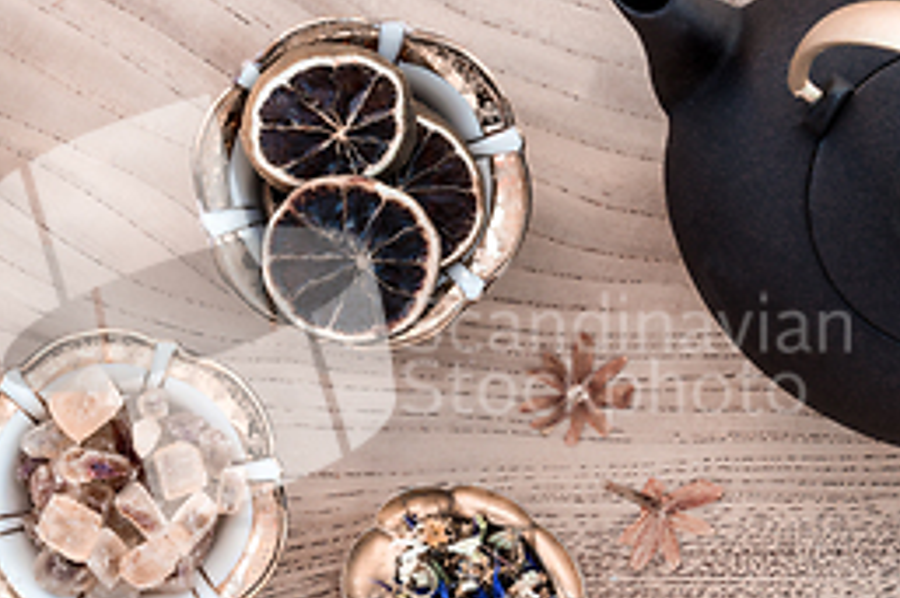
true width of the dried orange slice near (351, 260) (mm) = 44
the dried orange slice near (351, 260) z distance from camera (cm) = 34.7
